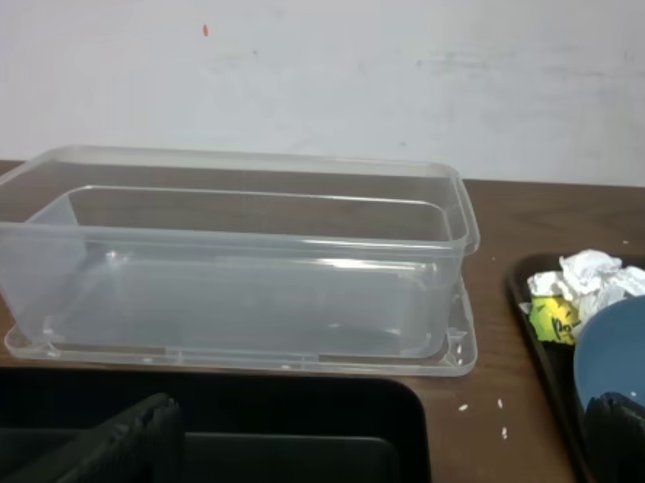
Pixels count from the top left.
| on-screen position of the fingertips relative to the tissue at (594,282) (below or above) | Below. |
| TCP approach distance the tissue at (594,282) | 25.0 cm. |
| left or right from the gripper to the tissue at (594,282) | Right. |
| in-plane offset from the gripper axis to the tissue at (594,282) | 16.5 cm right; 11.1 cm down. |
